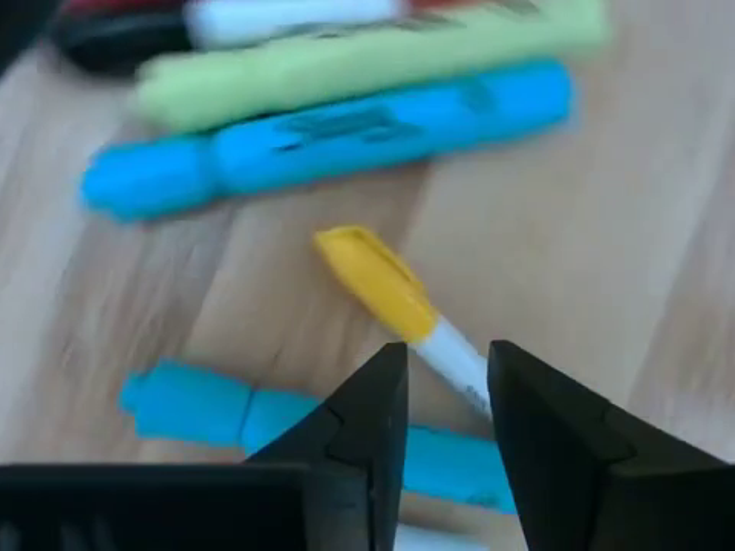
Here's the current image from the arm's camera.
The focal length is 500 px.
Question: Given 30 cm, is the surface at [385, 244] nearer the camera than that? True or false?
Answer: true

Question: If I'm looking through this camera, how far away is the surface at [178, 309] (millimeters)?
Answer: 134 mm or so.

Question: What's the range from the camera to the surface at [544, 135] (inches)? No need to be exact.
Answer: 6 in.

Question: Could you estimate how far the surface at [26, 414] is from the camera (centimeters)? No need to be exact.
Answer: 13 cm, roughly.

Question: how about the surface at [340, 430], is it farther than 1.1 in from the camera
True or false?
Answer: true

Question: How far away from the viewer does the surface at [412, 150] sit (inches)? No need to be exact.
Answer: It's 5 in away.

